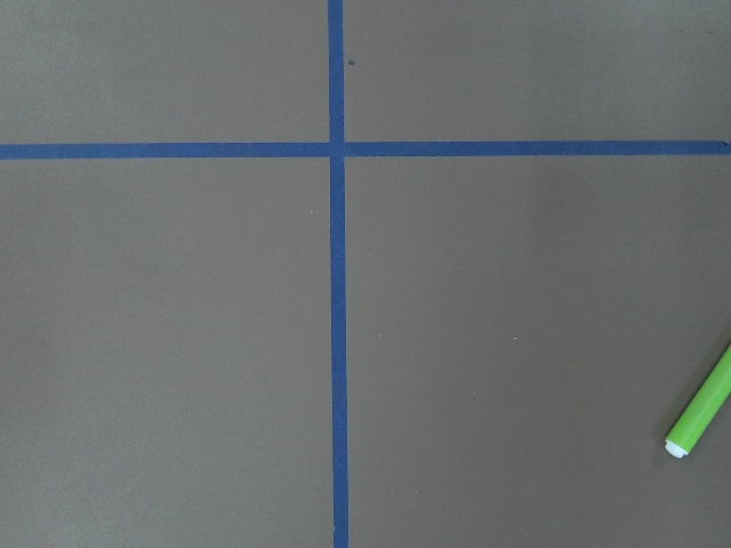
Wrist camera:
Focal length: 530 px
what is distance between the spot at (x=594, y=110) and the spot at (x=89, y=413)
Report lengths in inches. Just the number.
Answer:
15.8
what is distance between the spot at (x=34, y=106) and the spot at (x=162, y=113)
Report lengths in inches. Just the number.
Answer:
3.4
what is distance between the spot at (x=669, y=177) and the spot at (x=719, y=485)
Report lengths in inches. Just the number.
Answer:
8.5
